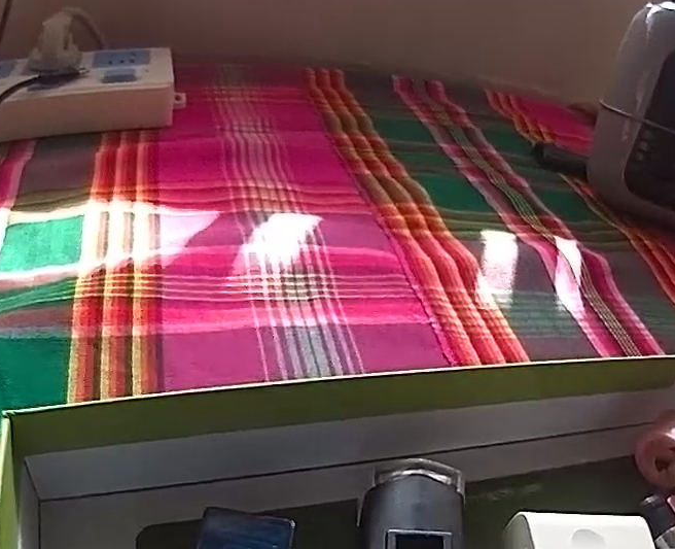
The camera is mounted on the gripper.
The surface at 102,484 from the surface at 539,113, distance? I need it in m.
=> 0.432 metres
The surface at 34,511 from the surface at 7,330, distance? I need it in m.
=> 0.078 metres
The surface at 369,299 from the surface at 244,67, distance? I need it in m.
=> 0.263 metres
